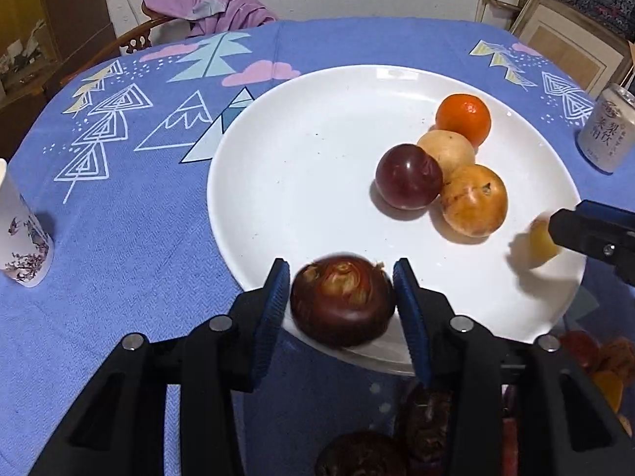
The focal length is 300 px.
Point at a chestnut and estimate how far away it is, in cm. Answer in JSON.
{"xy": [343, 299], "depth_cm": 10.2}
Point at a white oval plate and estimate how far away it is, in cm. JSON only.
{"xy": [291, 172], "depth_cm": 20.9}
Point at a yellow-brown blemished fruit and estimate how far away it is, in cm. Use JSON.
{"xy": [474, 198], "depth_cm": 15.6}
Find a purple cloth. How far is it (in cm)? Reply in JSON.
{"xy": [215, 4], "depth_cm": 72.9}
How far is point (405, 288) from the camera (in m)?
0.10
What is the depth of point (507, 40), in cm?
44.1
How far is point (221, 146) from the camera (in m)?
0.18
